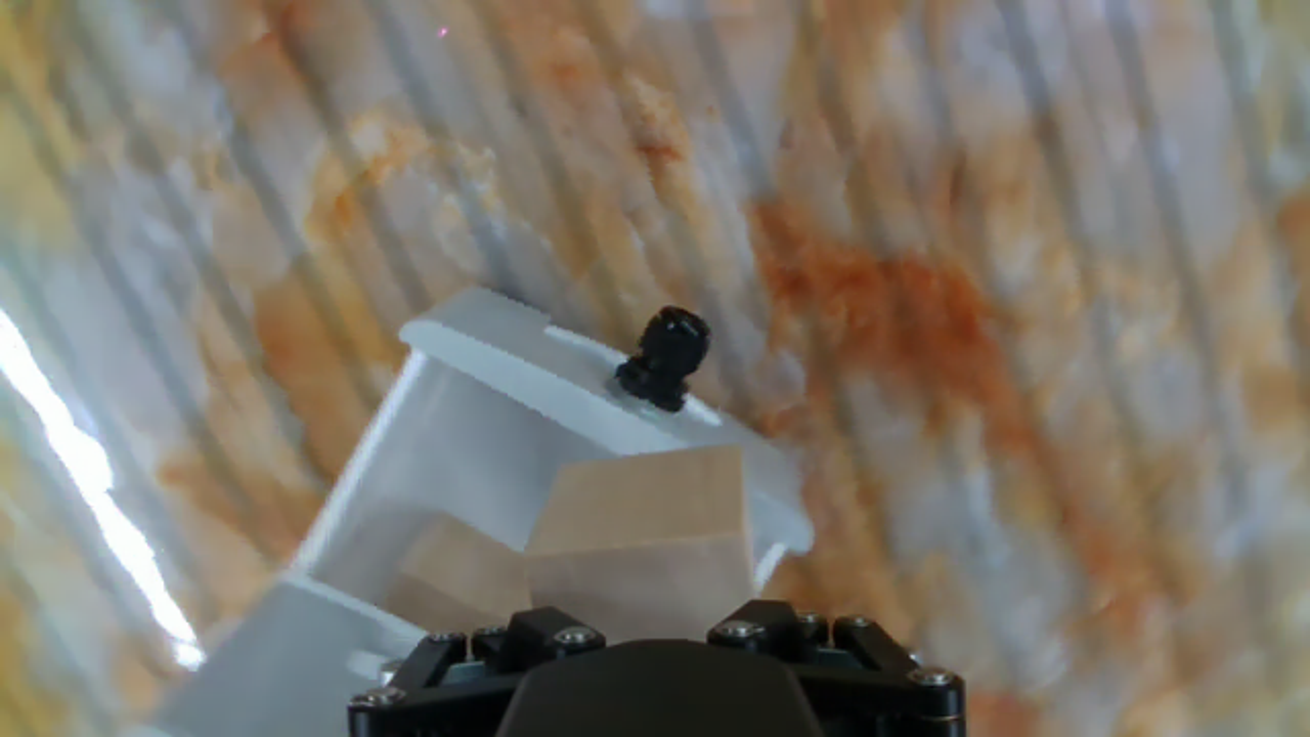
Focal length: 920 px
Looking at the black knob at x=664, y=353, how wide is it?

My estimate is 2.4 centimetres.

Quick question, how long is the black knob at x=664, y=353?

3.6 centimetres, roughly.

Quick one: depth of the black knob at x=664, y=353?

34.0 centimetres or so.

